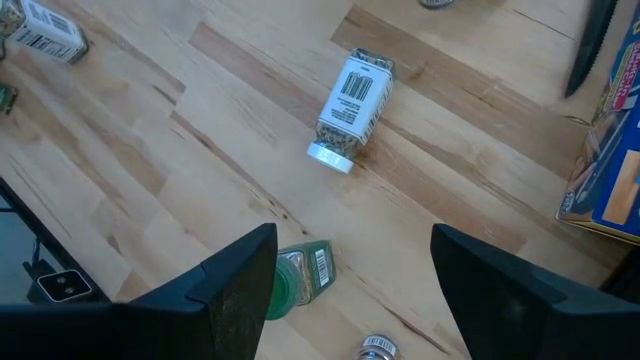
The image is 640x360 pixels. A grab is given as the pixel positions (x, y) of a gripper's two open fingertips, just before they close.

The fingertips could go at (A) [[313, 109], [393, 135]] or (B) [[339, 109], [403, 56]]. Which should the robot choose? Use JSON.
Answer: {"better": "A", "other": "finger_hits_object"}

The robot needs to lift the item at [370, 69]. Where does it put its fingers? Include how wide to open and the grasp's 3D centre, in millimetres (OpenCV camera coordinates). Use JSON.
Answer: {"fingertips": [[320, 94], [392, 139]], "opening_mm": 86, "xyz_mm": [28, -63, 313]}

